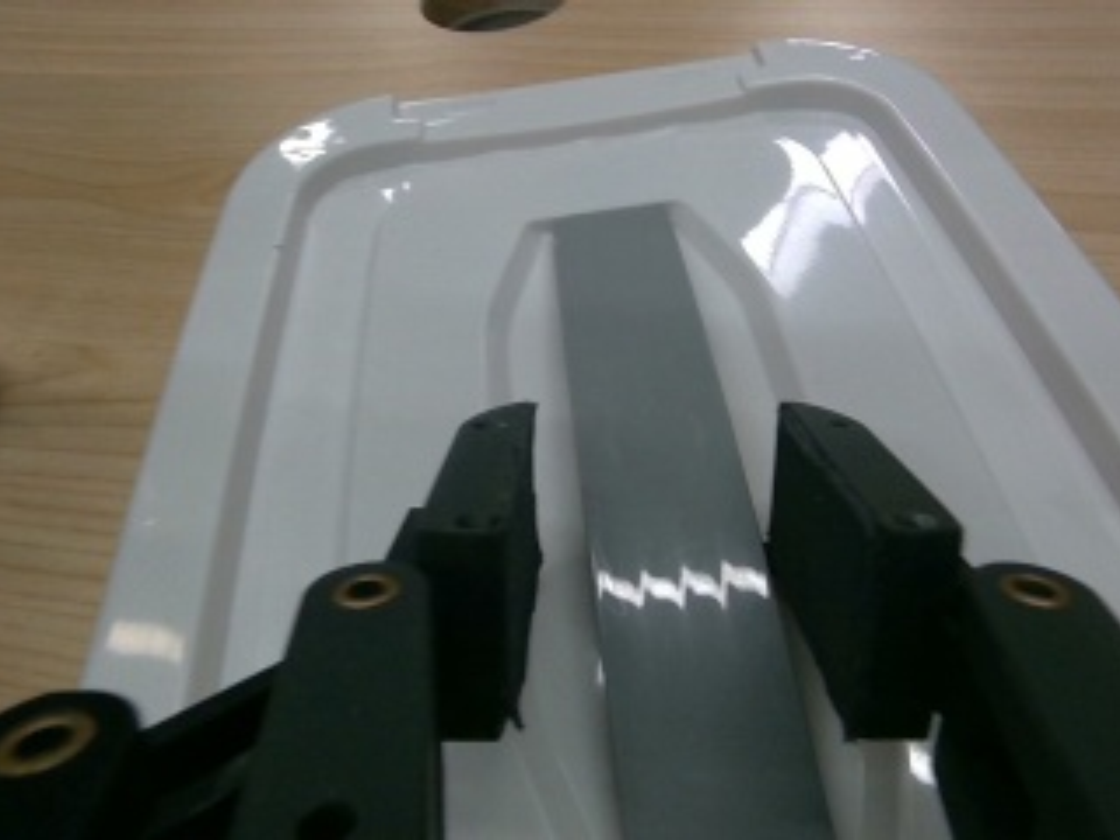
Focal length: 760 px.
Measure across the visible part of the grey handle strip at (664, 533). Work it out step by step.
Real size ≈ 2.2 cm
Endpoints: (589, 549), (753, 516)
Size in the image = √((753 - 589)² + (549 - 516)²) = 167 px
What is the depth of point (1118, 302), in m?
0.15
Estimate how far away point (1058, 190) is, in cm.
16.8
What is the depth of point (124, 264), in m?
0.18
